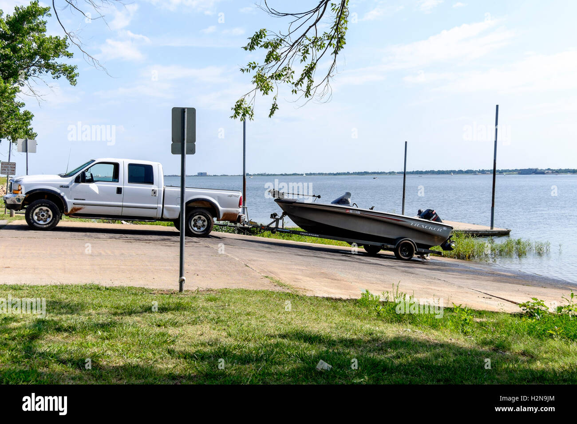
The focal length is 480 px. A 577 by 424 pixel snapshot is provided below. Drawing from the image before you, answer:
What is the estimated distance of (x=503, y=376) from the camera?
4555 millimetres

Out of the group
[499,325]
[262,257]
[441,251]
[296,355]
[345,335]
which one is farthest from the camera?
[441,251]

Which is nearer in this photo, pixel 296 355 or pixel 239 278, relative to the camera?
pixel 296 355

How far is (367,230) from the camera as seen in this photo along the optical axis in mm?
16562

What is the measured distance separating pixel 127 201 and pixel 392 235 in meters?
9.04

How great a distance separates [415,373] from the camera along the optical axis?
4.53 metres

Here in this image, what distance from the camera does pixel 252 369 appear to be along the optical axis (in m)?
4.38

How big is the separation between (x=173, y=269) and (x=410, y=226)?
9.82m

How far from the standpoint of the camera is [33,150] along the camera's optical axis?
68.8 ft

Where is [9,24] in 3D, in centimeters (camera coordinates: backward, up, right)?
(-2769, 1093, -1623)

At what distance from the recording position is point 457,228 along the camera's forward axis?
2933 centimetres

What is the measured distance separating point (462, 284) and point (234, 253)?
5871 mm

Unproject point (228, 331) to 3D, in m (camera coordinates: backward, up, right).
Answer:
(-5.60, -1.41, -0.70)

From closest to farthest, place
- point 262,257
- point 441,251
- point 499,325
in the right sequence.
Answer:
point 499,325
point 262,257
point 441,251

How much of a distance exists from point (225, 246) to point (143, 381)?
406 inches

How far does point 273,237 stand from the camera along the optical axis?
20109 millimetres

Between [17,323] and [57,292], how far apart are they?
1733 mm

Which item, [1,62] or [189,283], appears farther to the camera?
[1,62]

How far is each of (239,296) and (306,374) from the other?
3483 millimetres

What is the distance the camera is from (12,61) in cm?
2728

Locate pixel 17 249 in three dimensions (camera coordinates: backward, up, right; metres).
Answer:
(-10.91, -0.85, -6.20)

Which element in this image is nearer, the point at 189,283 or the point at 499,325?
the point at 499,325

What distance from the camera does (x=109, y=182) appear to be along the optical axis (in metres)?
14.8
